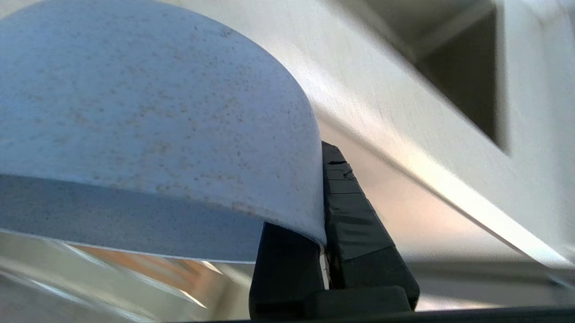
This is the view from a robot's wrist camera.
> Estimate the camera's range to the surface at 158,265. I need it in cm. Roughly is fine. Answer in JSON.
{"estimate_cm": 43}
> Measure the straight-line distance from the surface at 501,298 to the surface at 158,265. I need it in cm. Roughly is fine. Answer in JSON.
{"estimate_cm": 63}
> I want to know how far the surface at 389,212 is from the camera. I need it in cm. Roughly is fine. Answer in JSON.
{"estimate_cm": 51}
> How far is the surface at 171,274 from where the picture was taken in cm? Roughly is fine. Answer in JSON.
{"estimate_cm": 43}
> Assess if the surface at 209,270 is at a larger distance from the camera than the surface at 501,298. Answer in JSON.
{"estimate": false}
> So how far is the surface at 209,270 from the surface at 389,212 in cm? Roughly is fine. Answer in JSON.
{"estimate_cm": 32}
